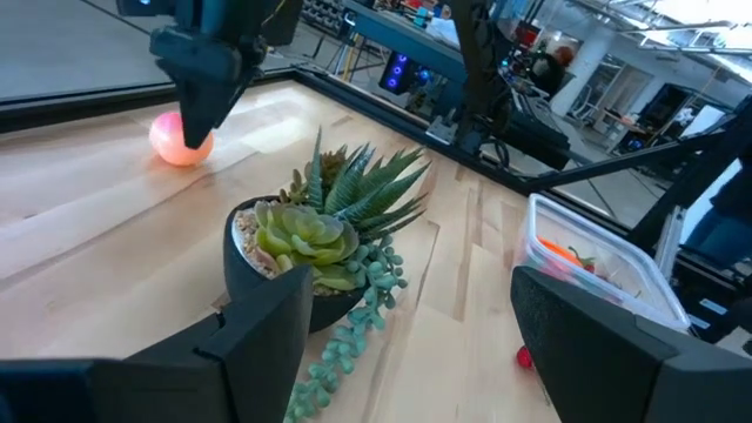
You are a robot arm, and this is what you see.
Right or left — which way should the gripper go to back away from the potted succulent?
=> right
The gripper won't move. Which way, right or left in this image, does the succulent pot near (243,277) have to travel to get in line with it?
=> right
